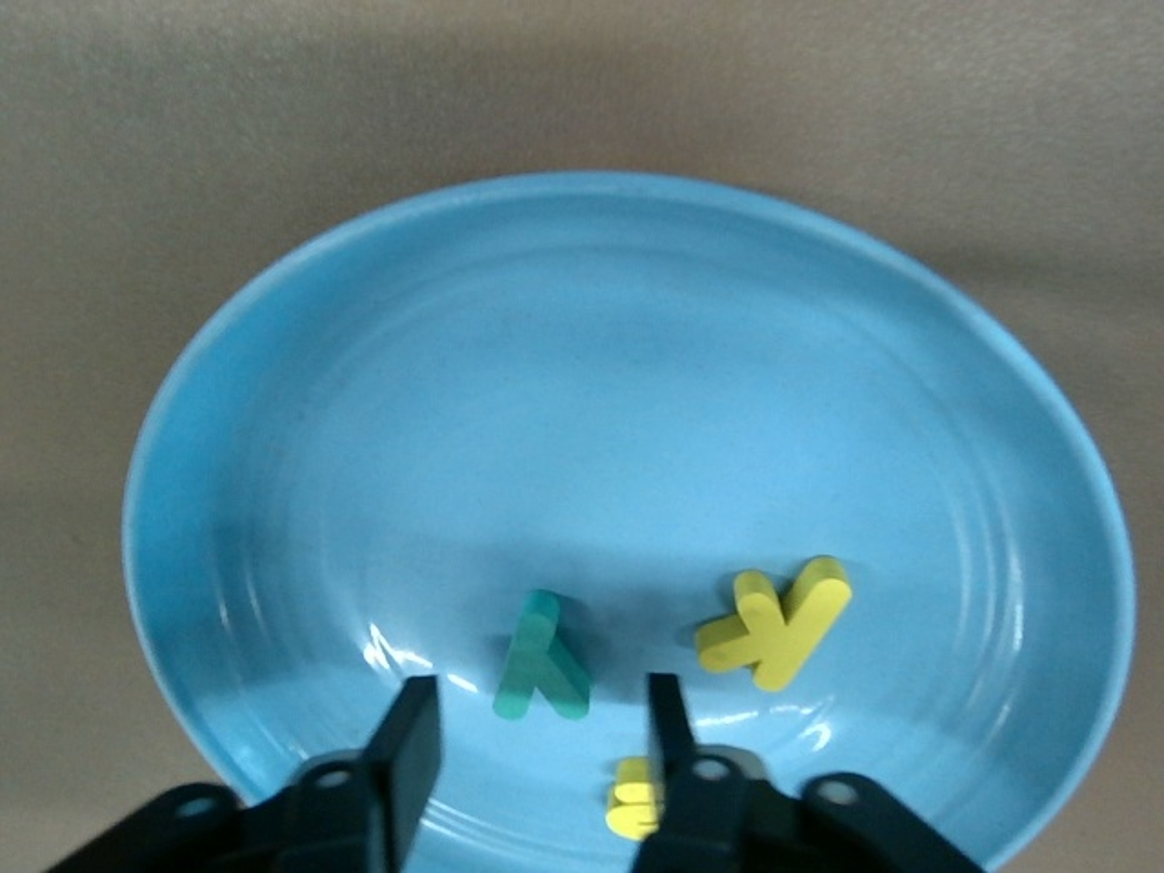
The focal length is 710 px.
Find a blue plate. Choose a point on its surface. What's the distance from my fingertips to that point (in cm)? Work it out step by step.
Where the fingertips would meet: at (543, 710), depth ≈ 16.4 cm
Blue plate: at (548, 402), depth ≈ 13.9 cm
Ahead = object depth − fingertip depth = 13.9 − 16.4 = -2.5 cm
Right of the fingertips ≈ 0.3 cm
Down from the fingertips ≈ -7.0 cm
Total distance = √(ahead² + right² + down²) = √((-2.5)² + 0.3² + (-7.0)²) = 7.4 cm
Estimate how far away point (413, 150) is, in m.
0.12
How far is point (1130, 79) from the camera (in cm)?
10.9
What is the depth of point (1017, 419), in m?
0.12
